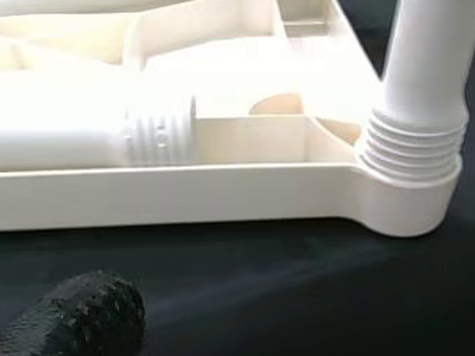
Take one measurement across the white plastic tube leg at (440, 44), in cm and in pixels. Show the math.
Real span ≈ 3.2 cm
Endpoints: (392, 36), (472, 50)
Apparent span = √((472 − 392)² + (50 − 36)²) = 81 px
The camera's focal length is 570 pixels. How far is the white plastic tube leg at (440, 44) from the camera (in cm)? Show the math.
Depth = focal length × real span / apparent span = 570 × 3.2 / 81 = 22.5 cm
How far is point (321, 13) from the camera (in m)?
0.465
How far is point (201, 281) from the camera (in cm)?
25.1
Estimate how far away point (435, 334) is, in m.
0.261
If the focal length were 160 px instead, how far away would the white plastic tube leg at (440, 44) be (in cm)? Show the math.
Depth = focal length × real span / apparent span = 160 × 3.2 / 81 = 6.3 cm
